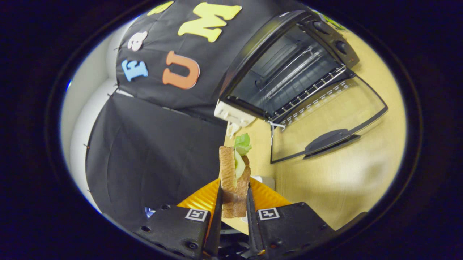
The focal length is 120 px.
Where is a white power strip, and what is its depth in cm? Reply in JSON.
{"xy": [233, 113], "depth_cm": 39.8}
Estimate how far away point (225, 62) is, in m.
0.51
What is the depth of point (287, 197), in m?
0.19
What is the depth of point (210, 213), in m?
0.07
